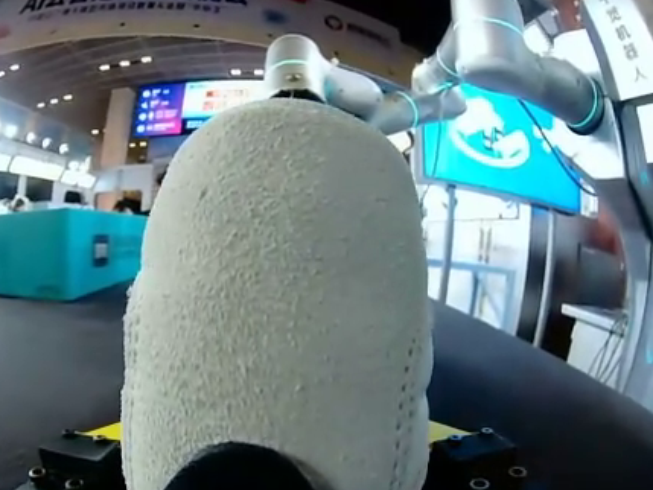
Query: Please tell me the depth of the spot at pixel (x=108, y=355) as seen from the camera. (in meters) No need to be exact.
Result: 0.2 metres.
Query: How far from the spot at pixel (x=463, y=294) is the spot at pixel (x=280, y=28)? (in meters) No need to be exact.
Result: 6.8 metres.
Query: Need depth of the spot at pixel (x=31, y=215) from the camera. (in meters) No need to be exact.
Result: 0.3 metres.
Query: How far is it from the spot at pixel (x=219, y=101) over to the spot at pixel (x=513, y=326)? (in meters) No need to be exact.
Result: 7.2 metres.
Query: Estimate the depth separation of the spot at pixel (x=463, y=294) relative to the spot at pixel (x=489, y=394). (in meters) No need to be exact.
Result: 3.0 metres.
